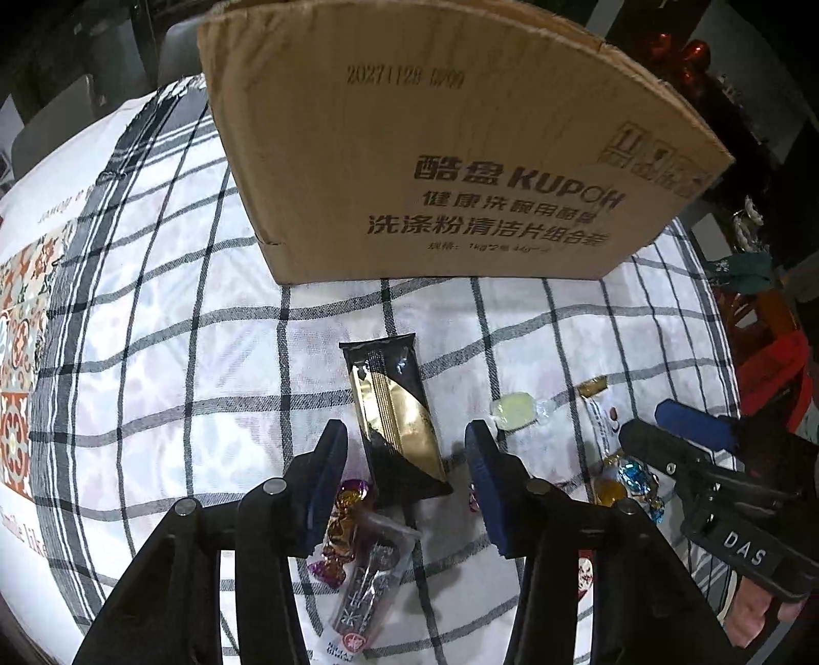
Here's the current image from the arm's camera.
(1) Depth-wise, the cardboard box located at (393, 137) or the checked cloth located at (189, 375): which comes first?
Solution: the cardboard box
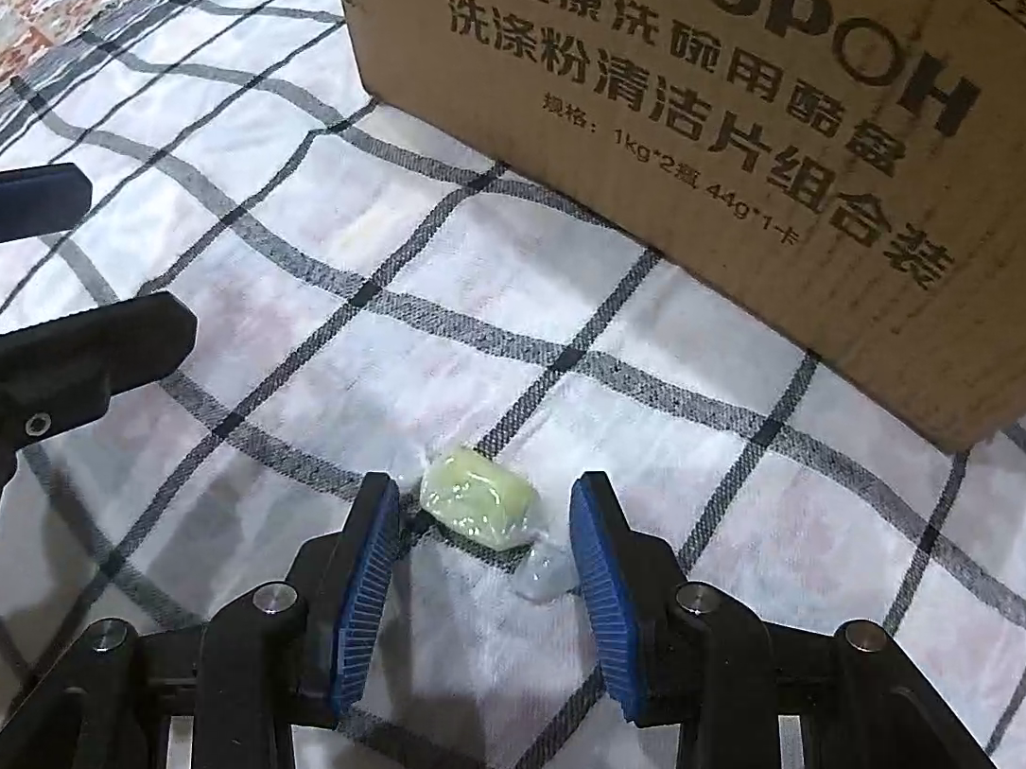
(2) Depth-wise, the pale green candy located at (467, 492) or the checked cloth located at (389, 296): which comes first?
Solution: the pale green candy
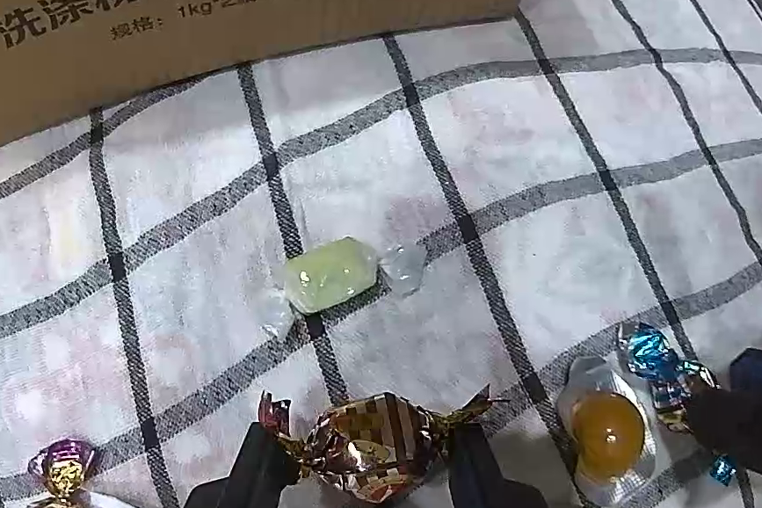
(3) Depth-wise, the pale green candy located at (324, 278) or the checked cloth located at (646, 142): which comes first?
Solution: the pale green candy
